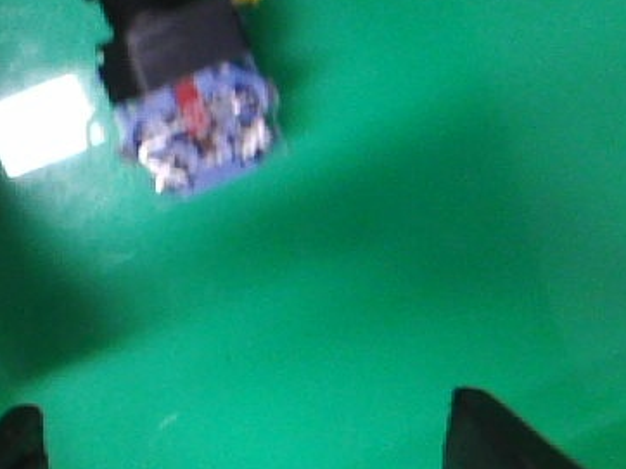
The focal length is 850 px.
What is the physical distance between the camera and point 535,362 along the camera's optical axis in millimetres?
235

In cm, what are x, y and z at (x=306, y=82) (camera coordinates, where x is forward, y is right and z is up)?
(21.3, -0.2, 3.8)

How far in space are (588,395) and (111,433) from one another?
0.422ft

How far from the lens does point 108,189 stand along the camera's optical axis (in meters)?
0.210

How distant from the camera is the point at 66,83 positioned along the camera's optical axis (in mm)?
204

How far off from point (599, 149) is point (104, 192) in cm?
12.7

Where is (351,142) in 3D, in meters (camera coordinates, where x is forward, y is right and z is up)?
(0.217, 0.010, 0.023)

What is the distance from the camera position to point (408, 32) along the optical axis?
21.4 cm

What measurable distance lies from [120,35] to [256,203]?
58 millimetres

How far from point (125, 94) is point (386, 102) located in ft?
0.226

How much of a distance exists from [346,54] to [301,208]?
4.0 centimetres

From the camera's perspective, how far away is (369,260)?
0.223 meters

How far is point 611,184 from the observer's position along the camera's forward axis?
228mm

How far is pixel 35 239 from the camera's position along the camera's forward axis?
0.210 meters

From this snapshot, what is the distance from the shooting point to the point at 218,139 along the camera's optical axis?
184 millimetres

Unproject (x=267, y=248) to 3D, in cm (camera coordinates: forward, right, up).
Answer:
(21.9, -1.2, -0.4)

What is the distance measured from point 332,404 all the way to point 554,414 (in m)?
0.060

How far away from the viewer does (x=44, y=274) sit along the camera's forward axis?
0.694ft
